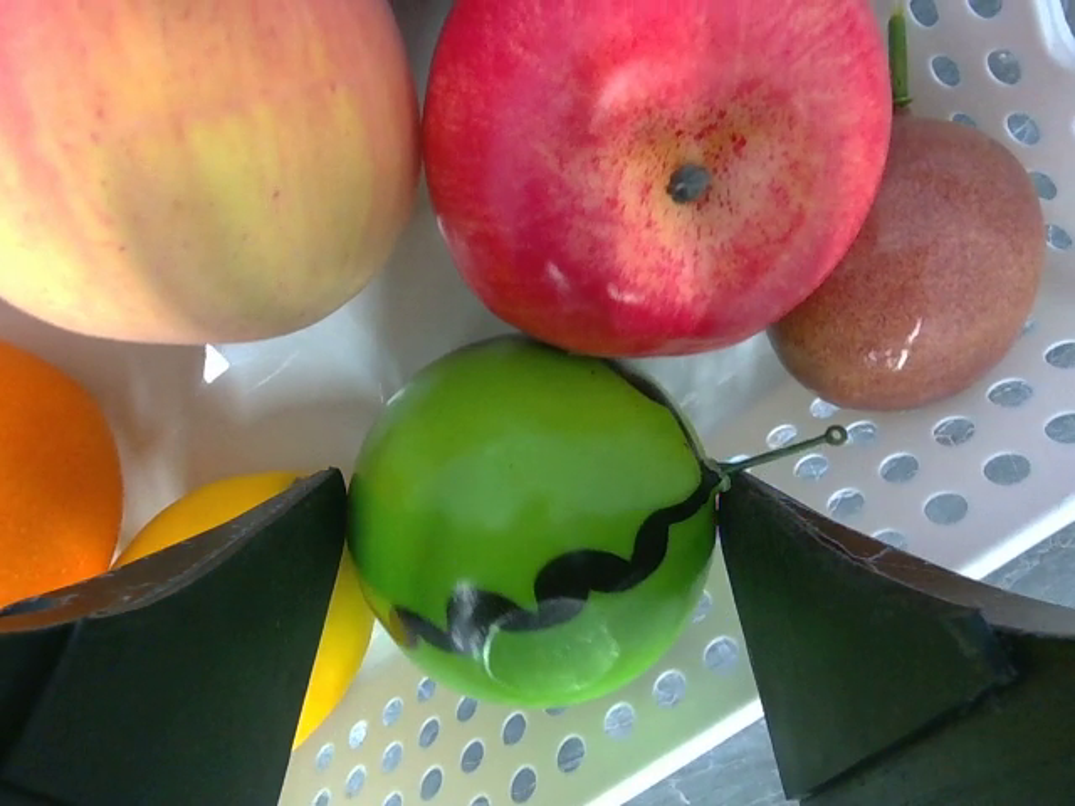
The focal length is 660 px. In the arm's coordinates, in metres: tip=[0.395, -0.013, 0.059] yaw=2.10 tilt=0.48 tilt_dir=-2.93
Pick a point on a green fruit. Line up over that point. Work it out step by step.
Green fruit: pixel (534, 487)
Spot straight below the gripper: (529, 479)
Error right in the picture ≈ -0.004 m
Error up in the picture ≈ 0.015 m
Picture right, in the arm's axes = (cos(yaw), sin(yaw)) = (cos(2.10), sin(2.10)) = (-0.505, 0.863)
Picture up, in the arm's axes = (-sin(yaw), cos(yaw)) = (-0.863, -0.505)
Move = error right × picture right + error up × picture up = -0.004 × (-0.505, 0.863) + 0.015 × (-0.863, -0.505) = (-0.011, -0.011) m
Target = tip + move = (0.395, -0.013) + (-0.011, -0.011) = (0.384, -0.024) m
Length of the move = √((-0.011)² + (-0.011)²) = 0.016 m
Lined up before the move (within 0.02 m)? 0.016 < 0.02, so yes
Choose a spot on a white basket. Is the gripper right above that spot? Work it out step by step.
White basket: pixel (210, 412)
Spot straight below the gripper: (529, 479)
Error right in the picture ≈ -0.081 m
Error up in the picture ≈ 0.001 m
Picture right, in the arm's axes = (cos(yaw), sin(yaw)) = (cos(2.10), sin(2.10)) = (-0.505, 0.863)
Picture up, in the arm's axes = (-sin(yaw), cos(yaw)) = (-0.863, -0.505)
Move = error right × picture right + error up × picture up = -0.081 × (-0.505, 0.863) + 0.001 × (-0.863, -0.505) = (0.040, -0.070) m
Target = tip + move = (0.395, -0.013) + (0.040, -0.070) = (0.435, -0.083) m
Length of the move = √(0.040² + (-0.070)²) = 0.081 m
Lined up (within 0.02 m)? 0.081 ≥ 0.02, so no
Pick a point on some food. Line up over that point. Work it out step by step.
Food: pixel (210, 158)
Spot straight below the gripper: (529, 479)
Error right in the picture ≈ -0.046 m
Error up in the picture ≈ 0.071 m
Picture right, in the arm's axes = (cos(yaw), sin(yaw)) = (cos(2.10), sin(2.10)) = (-0.505, 0.863)
Picture up, in the arm's axes = (-sin(yaw), cos(yaw)) = (-0.863, -0.505)
Move = error right × picture right + error up × picture up = -0.046 × (-0.505, 0.863) + 0.071 × (-0.863, -0.505) = (-0.038, -0.076) m
Target = tip + move = (0.395, -0.013) + (-0.038, -0.076) = (0.357, -0.089) m
Length of the move = √((-0.038)² + (-0.076)²) = 0.085 m
Lined up before the move (within 0.02 m)? 0.085 ≥ 0.02, so no
